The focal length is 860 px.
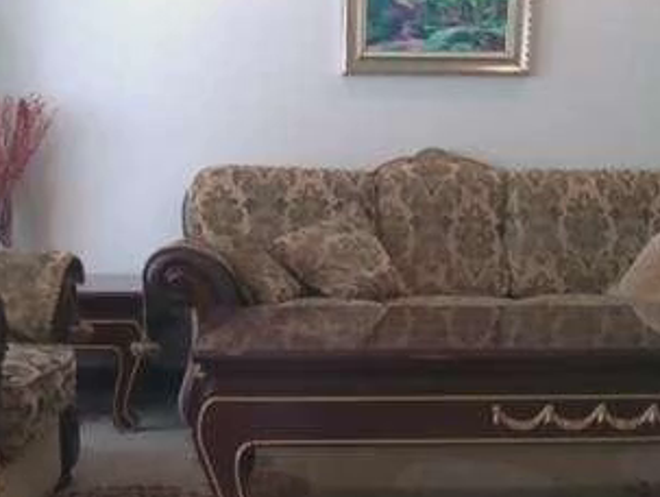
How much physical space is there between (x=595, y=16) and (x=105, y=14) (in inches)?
81.94

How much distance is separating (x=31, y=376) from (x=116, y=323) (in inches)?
44.83

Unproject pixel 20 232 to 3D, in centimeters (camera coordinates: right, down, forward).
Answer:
(-135.2, -7.1, 369.0)

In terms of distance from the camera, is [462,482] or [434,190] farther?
[434,190]

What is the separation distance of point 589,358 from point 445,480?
0.90 m

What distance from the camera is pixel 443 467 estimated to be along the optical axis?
104.13 inches

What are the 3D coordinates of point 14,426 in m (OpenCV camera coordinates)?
(-0.655, 0.366, 1.701)

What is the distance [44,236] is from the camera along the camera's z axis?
12.147ft

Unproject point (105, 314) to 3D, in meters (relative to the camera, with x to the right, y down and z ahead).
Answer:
(-0.781, 0.231, 2.930)

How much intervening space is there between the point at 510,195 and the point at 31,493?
2367mm

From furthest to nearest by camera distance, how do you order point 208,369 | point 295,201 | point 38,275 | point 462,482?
point 295,201, point 462,482, point 38,275, point 208,369

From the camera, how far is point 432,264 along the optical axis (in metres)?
3.54

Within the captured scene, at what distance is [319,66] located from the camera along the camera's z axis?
3811 millimetres

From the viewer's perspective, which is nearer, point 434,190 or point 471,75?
point 434,190

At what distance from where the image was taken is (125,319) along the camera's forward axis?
2.93 m

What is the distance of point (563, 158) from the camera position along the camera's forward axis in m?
3.92

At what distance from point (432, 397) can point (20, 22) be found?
274.7 centimetres

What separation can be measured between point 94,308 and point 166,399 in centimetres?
70.8

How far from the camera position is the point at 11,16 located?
12.052ft

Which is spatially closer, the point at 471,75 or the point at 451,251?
the point at 451,251

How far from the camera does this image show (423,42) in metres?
3.85

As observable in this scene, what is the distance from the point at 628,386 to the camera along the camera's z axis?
1.80 m

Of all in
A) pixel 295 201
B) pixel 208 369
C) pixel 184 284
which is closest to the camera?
pixel 208 369
